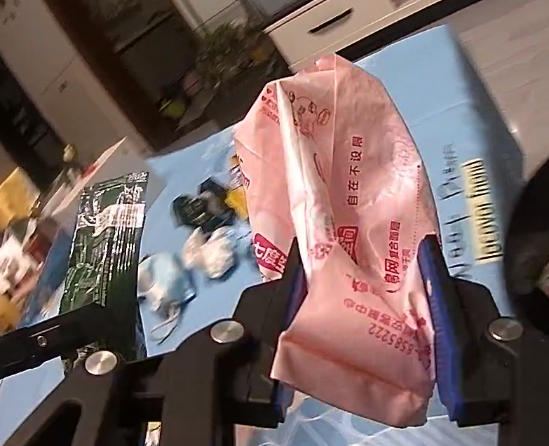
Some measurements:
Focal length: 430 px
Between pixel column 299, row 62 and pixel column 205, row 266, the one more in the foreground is pixel column 205, row 266.
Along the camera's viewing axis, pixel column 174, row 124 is 3.7 m out.
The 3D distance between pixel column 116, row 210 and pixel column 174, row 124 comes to 3.7 m.
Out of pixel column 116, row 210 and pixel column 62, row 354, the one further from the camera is pixel column 116, row 210.
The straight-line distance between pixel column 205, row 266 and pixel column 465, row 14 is 1.8 m.
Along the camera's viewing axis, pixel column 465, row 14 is 1.6 m out.
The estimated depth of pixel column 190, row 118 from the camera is 3.6 m.
